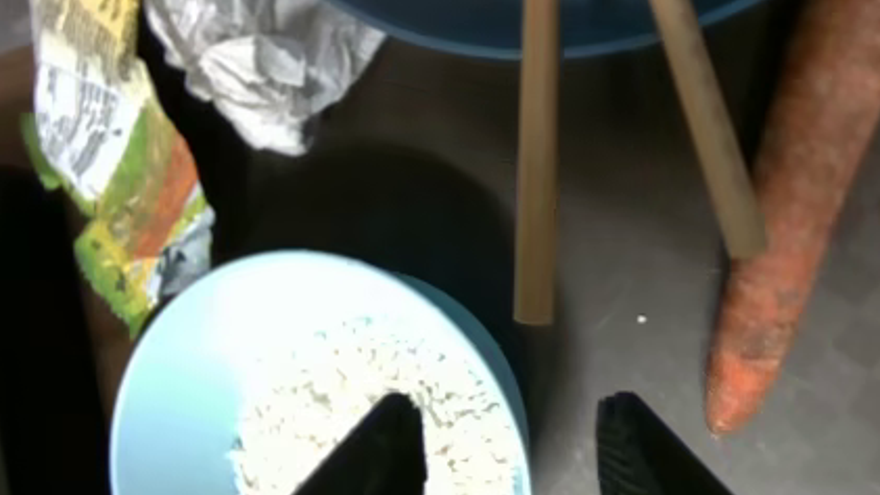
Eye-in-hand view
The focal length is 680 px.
1. Is the carrot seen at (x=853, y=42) still farther away than 1.9 inches along the line the tool tip is pointing? (Y/N)
Y.
2. Is the light-blue bowl seen at (x=276, y=295) still farther away than 8 inches along the line the tool tip is pointing? (Y/N)
N.
3. How much should the hand move up or down, in its own frame, to line up with the carrot (inches)?
up: 1.3
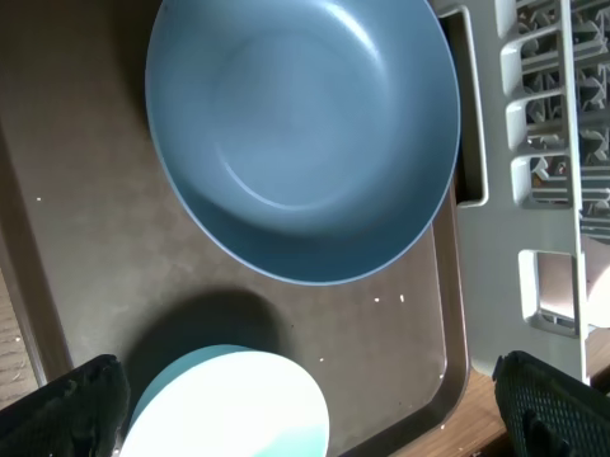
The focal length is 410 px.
4. Is the brown tray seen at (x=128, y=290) still farther away than 4 inches along the line the tool tip is pointing? (Y/N)
Y.
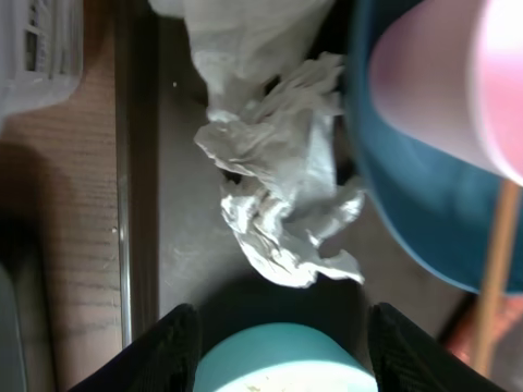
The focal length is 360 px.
5. Is the light-blue bowl seen at (x=434, y=194) still farther away than 3.3 inches along the line the tool tip is pointing? (Y/N)
Y.
